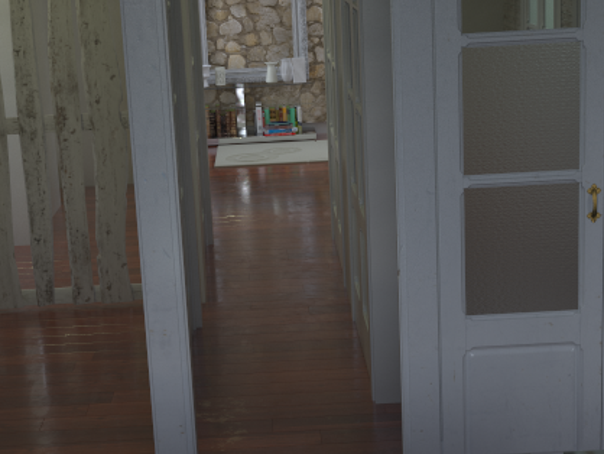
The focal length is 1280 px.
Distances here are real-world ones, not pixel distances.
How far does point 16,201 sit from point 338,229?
2260mm

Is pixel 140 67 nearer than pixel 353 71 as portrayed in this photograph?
Yes

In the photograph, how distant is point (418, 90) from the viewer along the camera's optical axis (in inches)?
152

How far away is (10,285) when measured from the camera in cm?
692

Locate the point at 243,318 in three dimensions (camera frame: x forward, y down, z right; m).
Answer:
(6.63, 0.48, -0.31)

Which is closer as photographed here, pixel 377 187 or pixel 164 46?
pixel 164 46

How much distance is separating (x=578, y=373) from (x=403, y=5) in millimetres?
1306

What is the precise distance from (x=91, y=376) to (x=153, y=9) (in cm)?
251

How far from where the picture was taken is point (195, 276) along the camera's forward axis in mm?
6457

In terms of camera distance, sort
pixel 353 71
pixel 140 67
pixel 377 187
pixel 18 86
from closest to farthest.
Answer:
pixel 140 67 → pixel 377 187 → pixel 353 71 → pixel 18 86

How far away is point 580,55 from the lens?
3890 millimetres

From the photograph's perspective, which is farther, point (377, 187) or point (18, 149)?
point (18, 149)

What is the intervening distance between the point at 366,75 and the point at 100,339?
2.18 m

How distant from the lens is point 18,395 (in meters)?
5.65

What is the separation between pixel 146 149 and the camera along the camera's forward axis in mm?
3880

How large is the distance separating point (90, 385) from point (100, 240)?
4.32 ft

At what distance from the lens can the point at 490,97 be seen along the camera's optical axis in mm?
3910

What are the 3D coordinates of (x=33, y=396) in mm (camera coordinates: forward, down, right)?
(5623, 753, -1189)

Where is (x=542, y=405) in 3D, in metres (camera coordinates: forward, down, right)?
(4.14, 0.58, 0.77)

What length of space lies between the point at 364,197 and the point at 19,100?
7.64 ft

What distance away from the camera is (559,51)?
12.7 feet

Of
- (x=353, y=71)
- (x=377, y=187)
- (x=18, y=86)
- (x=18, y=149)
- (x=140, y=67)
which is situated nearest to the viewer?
(x=140, y=67)

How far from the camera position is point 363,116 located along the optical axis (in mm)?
5123
